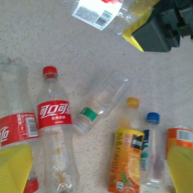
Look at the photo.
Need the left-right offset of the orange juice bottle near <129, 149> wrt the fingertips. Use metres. 0.059 metres right.
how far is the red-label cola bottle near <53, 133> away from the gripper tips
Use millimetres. 198 millimetres.
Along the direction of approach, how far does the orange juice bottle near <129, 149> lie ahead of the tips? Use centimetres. 15.9 centimetres.
